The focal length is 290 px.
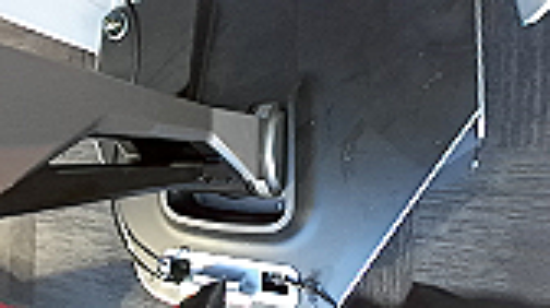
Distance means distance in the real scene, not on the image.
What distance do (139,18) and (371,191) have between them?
523 mm

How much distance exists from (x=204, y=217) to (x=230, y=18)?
359 millimetres

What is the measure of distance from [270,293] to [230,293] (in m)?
0.05

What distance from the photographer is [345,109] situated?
393mm

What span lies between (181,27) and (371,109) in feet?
1.18

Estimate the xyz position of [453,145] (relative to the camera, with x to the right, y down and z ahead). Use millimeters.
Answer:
(225, -13, 343)

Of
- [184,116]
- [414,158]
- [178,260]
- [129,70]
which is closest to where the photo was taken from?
[184,116]

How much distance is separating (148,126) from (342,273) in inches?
11.92

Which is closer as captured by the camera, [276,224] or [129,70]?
[276,224]

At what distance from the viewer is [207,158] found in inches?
11.48

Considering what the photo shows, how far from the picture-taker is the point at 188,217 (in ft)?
1.42

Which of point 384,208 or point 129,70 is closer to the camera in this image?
point 384,208

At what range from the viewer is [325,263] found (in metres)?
0.38

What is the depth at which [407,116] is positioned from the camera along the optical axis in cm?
36.5

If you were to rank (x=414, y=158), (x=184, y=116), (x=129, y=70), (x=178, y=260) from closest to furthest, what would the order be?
(x=184, y=116) → (x=414, y=158) → (x=178, y=260) → (x=129, y=70)

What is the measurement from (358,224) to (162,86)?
39.5 centimetres

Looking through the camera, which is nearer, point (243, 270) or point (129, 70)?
point (243, 270)

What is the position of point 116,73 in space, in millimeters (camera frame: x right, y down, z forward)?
(-290, -159, 547)

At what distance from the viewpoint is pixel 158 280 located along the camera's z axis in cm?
45.6

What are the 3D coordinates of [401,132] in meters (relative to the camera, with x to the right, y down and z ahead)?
(0.172, -0.031, 0.365)

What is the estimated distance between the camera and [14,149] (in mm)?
123

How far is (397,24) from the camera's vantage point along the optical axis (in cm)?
38.3

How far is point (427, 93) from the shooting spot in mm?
360
